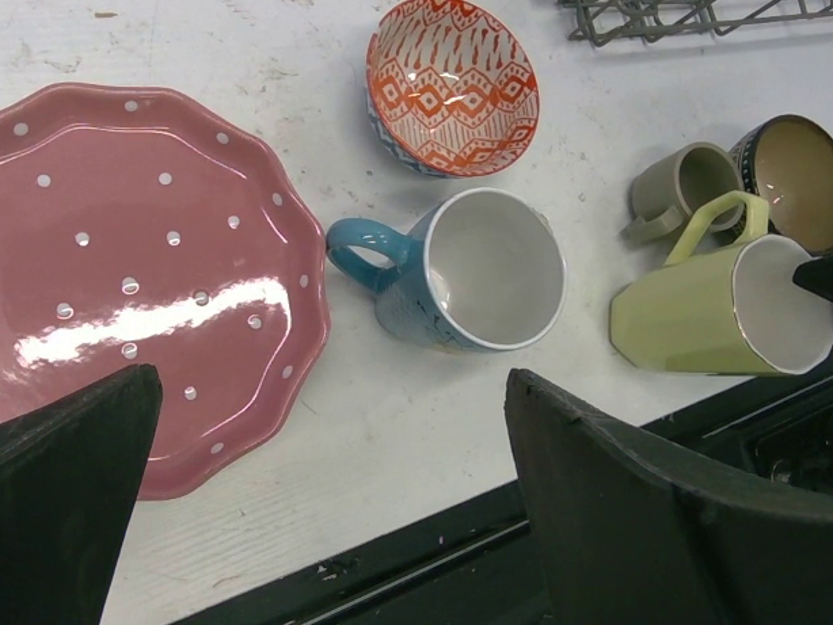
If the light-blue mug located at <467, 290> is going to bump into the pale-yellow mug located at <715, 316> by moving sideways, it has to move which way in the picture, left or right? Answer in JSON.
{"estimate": "right"}

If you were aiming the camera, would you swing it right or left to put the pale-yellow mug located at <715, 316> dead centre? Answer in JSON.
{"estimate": "right"}

